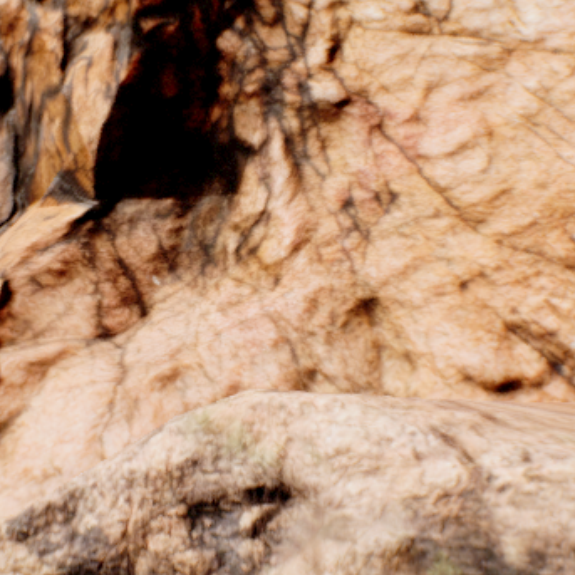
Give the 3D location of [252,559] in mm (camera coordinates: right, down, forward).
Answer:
(-303, 2104, 4244)

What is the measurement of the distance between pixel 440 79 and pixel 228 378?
24.1 feet

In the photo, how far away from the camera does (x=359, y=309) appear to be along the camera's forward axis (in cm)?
857

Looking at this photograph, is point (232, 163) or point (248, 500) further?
point (232, 163)

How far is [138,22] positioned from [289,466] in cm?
943

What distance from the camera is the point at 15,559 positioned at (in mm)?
4433

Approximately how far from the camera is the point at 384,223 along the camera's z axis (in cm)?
945

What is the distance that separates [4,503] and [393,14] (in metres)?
11.7

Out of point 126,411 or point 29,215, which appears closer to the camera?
point 126,411

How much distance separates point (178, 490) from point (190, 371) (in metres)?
3.03

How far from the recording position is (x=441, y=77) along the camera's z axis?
11.0 metres

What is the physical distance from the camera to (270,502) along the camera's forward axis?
435cm

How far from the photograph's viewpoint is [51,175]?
11408 millimetres

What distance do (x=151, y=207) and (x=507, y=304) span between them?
6635 mm

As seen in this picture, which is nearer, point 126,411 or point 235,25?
point 126,411

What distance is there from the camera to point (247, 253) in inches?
399

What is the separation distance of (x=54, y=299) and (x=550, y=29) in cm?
1103

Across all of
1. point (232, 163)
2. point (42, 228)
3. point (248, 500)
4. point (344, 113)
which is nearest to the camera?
point (248, 500)

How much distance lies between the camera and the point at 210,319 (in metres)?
8.59

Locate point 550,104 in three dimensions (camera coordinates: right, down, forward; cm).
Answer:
(467, -334, 1057)

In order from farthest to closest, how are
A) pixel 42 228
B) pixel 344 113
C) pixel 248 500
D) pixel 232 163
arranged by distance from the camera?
1. pixel 232 163
2. pixel 344 113
3. pixel 42 228
4. pixel 248 500

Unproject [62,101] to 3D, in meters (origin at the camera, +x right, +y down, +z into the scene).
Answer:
(-4.81, -3.98, 10.73)

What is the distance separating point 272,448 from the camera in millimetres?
4453
